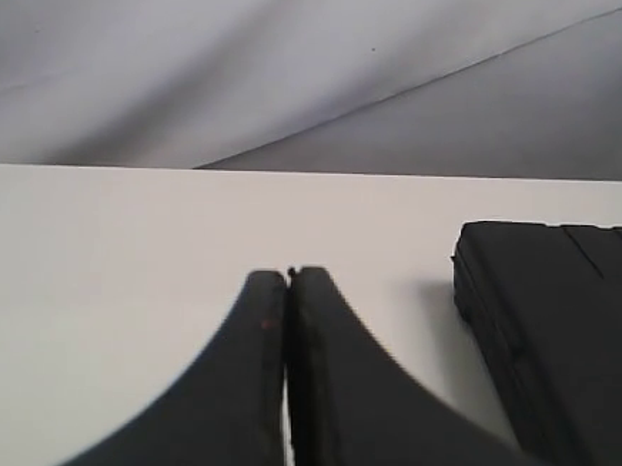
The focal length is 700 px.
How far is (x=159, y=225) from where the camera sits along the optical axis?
2.004 ft

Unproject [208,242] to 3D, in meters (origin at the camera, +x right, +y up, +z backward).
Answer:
(-0.086, -0.008, -0.592)

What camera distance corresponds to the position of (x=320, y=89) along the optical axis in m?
0.935

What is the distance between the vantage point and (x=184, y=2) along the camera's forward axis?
2.803ft

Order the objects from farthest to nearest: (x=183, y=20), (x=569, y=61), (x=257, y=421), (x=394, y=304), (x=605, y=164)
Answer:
(x=605, y=164), (x=569, y=61), (x=183, y=20), (x=394, y=304), (x=257, y=421)

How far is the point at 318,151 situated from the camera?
0.980m

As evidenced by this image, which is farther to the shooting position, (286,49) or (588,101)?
(588,101)

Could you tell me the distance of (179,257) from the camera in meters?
0.568

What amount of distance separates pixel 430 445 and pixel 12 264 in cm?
53.5

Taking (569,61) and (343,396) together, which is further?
(569,61)

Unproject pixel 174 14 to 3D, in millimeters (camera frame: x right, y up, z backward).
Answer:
(-172, 275, -860)

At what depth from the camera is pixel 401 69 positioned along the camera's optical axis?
941 mm

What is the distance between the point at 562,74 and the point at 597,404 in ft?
2.357

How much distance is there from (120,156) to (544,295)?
65.2 centimetres

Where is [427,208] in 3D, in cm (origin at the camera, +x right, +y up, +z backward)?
(11.1, 2.4, -67.5)

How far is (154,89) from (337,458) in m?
0.886

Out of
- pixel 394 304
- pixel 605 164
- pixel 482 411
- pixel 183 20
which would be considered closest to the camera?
pixel 482 411

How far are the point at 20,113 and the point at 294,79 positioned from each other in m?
0.362

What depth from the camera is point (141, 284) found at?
0.530 meters

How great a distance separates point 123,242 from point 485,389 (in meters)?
0.306

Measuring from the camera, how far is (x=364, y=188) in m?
0.707

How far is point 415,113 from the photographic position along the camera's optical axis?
3.202 feet

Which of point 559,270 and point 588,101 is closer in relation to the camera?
point 559,270
